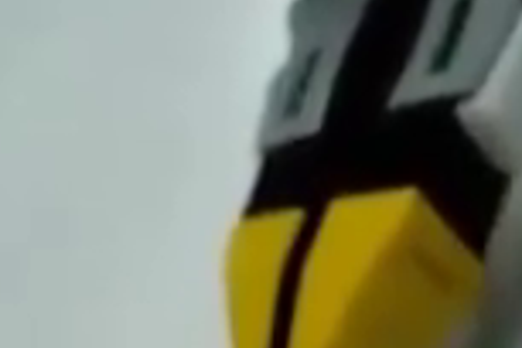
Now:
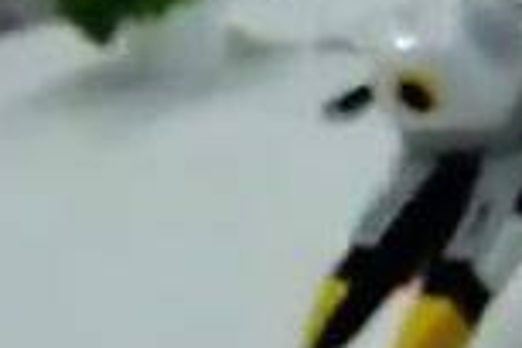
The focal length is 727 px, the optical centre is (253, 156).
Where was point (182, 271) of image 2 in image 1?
out of view
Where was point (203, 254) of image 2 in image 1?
out of view
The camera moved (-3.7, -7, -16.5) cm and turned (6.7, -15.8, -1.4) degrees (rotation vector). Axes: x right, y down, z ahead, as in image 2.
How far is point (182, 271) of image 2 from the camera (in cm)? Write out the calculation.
Match in image 1: out of view, so can't triangulate
Estimated depth: about 51.4 cm
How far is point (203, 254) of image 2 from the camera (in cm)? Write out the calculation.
Match in image 1: out of view, so can't triangulate
Estimated depth: about 53.6 cm
